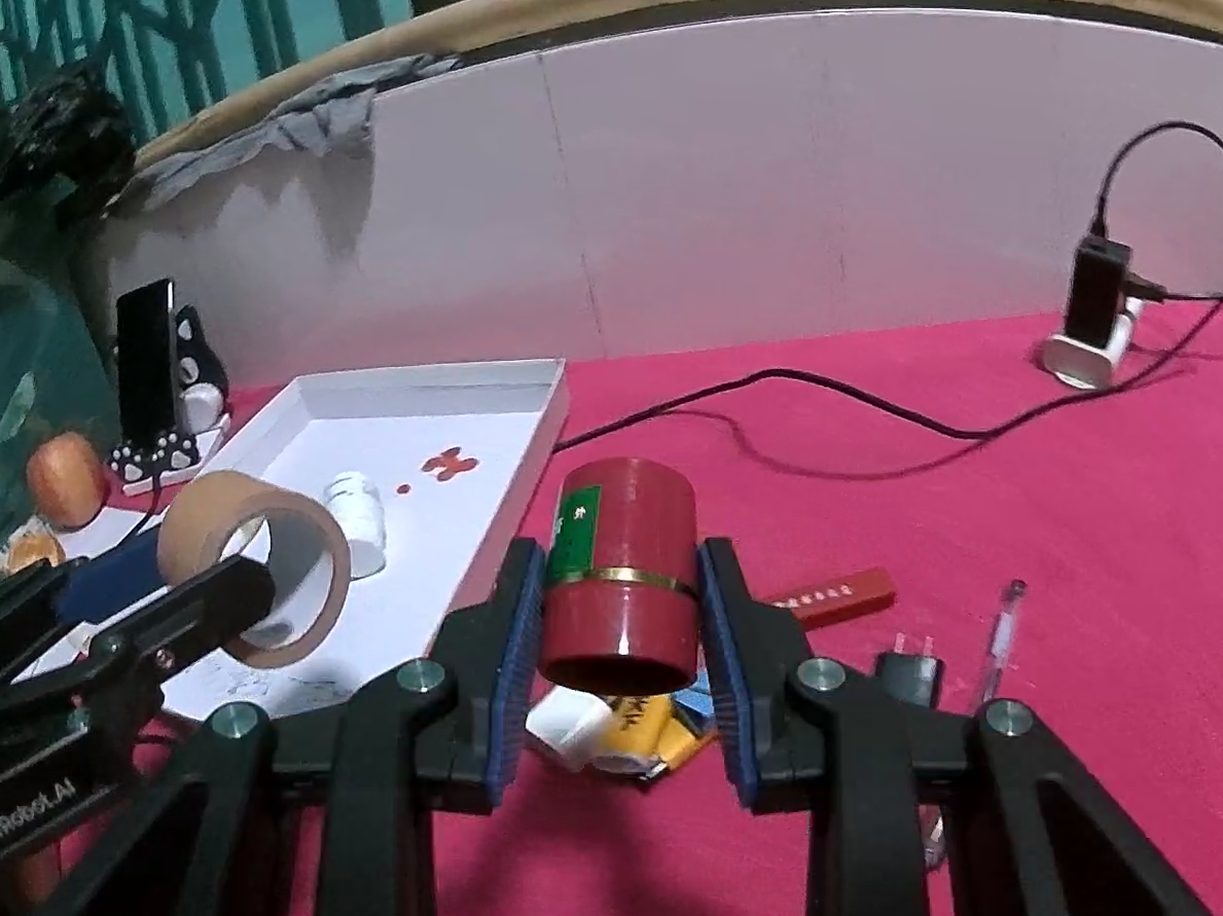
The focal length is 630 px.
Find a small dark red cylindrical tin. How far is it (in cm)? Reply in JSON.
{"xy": [622, 601], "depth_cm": 10.3}
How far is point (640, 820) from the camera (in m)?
0.20
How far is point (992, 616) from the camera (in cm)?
23.9
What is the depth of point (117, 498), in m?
0.45
